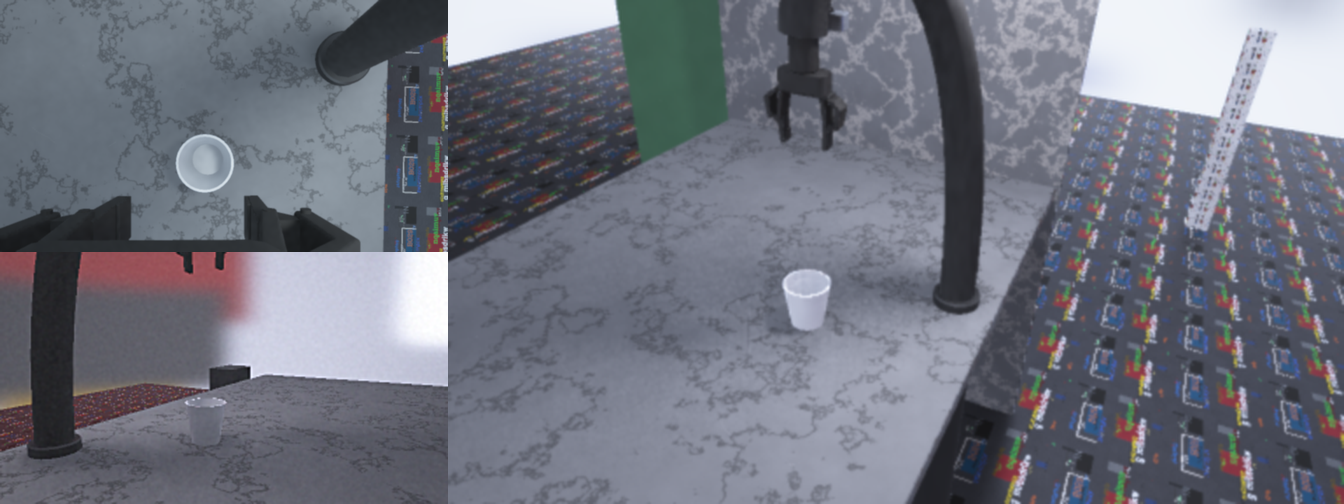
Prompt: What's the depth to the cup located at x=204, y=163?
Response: 49.2 cm

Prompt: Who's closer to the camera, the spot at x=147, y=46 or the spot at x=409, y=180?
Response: The spot at x=147, y=46

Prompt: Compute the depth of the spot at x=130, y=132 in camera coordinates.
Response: 49.8 cm

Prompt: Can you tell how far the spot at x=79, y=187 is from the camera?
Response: 49.4 cm

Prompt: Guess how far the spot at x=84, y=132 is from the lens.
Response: 49.8 cm

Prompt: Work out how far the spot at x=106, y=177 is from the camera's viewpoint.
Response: 49.5 cm

